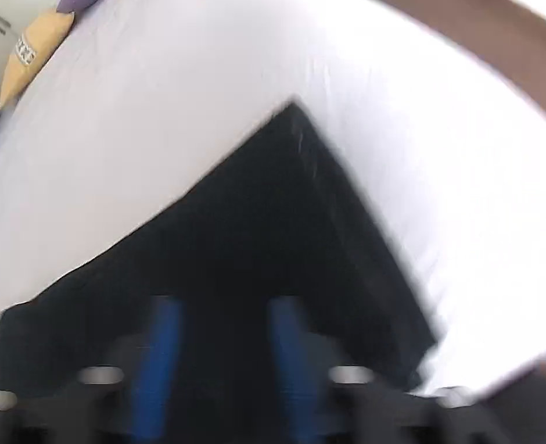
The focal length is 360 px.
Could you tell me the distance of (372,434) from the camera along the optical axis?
6.2 cm

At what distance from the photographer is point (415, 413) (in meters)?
0.073

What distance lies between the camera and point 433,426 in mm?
68

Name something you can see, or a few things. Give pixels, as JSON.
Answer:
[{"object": "tan pillow", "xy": [36, 56]}]

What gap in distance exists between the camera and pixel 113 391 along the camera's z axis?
0.072 m

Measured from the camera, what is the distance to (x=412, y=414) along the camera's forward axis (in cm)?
7.2

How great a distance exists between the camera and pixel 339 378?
85 millimetres

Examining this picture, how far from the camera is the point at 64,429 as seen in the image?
0.180 ft

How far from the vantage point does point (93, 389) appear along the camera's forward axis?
2.76 inches
